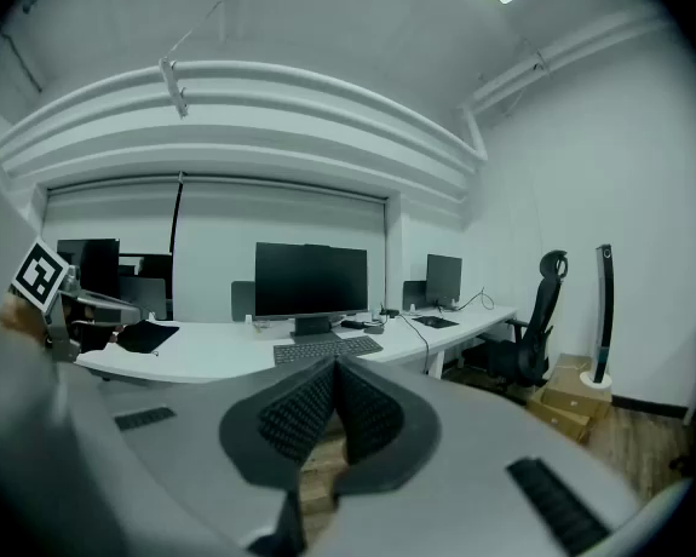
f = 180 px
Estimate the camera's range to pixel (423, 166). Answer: Close to 1.509 m.
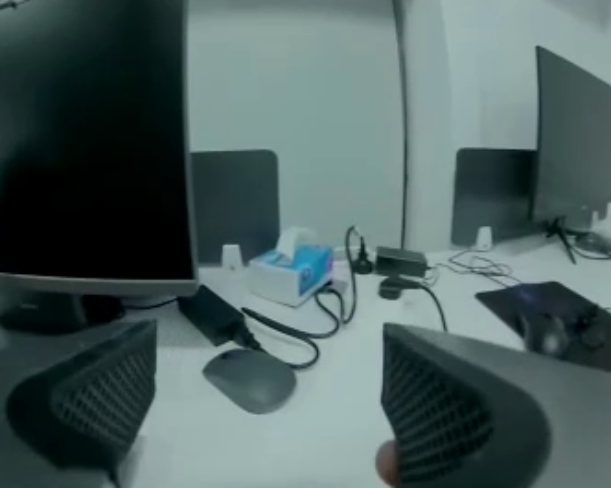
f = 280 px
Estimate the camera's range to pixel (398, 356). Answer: Close to 0.088 m.
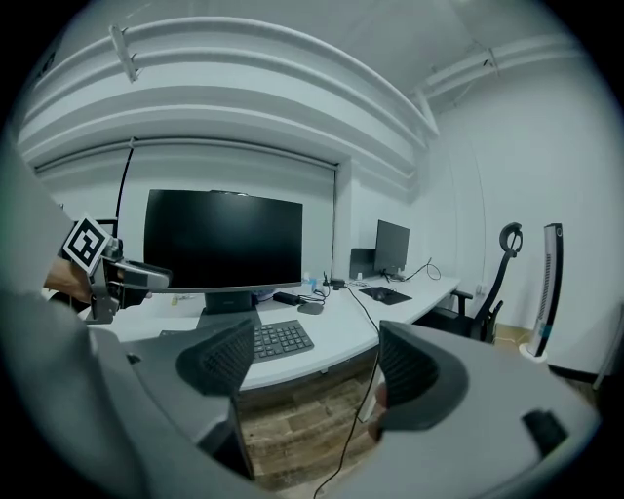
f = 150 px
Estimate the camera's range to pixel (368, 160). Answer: Close to 1.259 m.
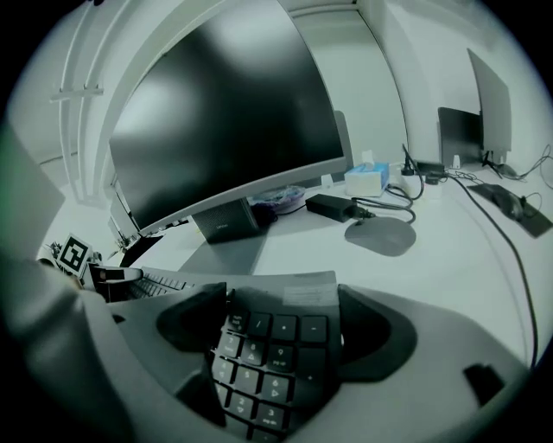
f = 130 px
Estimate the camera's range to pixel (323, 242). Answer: Close to 0.221 m.
